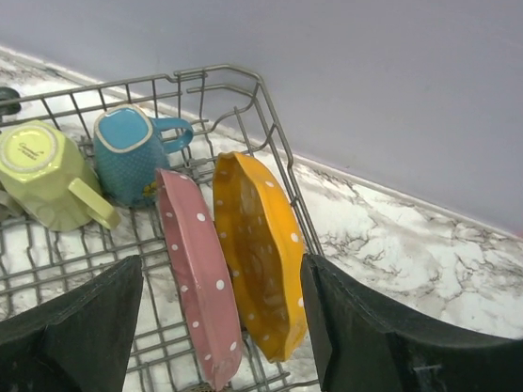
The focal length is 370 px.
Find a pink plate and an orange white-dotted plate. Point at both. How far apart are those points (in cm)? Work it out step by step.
Pink plate: pixel (200, 269), depth ≈ 23.9 cm
Orange white-dotted plate: pixel (276, 236), depth ≈ 25.3 cm
Gap in the image plane ≈ 5.4 cm
Depth gap = 25.3 - 23.9 = 1.4 cm
Distance = sqrt(gap in the image plane^2 + depth gap^2) = sqrt(5.4^2 + 1.4^2) = 5.6 cm
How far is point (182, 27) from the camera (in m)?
0.387
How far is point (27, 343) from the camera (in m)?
0.070
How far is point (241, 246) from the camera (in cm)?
41.9
